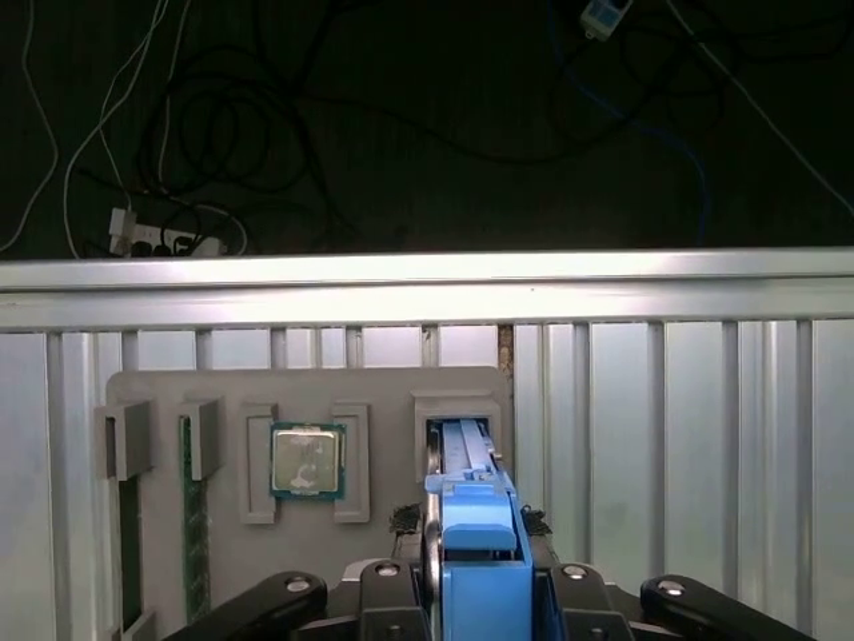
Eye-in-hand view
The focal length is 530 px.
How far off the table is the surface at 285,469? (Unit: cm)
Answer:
2.0
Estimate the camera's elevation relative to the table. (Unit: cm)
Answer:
27.4
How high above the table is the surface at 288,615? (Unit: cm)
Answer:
18.1
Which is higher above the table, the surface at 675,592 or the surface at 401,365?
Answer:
surface at 675,592
